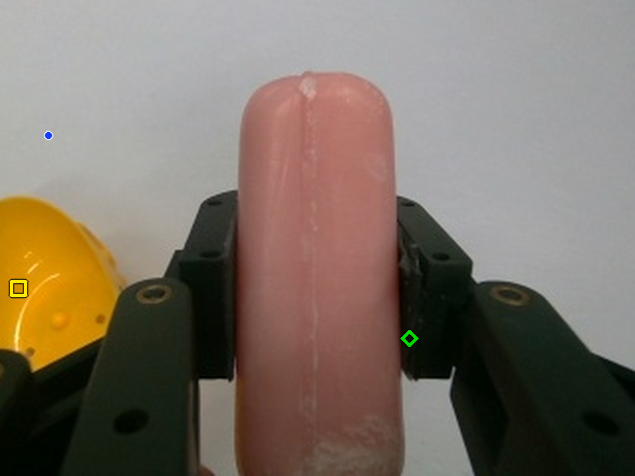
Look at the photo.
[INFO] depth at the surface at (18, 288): 7 in.
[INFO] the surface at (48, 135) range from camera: 9 in.
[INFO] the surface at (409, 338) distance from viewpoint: 3 in.
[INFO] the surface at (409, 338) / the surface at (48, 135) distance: 10 in.
